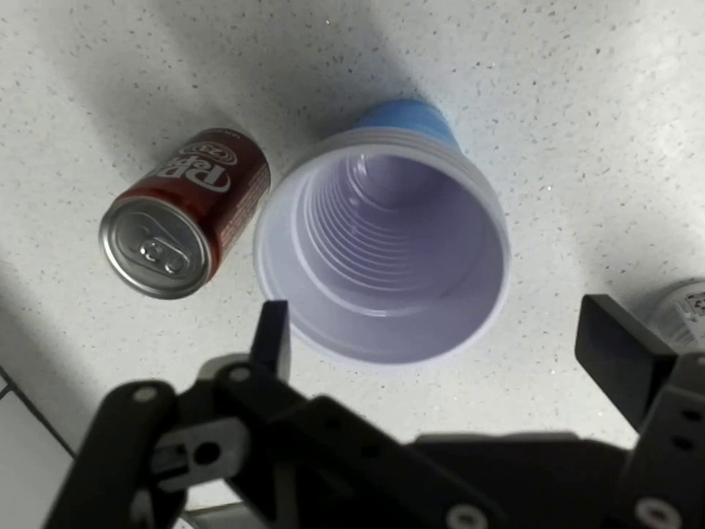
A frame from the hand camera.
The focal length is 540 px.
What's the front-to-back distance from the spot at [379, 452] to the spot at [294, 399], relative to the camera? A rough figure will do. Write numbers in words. two centimetres
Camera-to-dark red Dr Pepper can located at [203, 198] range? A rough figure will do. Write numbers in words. twenty-five centimetres
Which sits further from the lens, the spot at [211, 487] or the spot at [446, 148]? the spot at [211, 487]
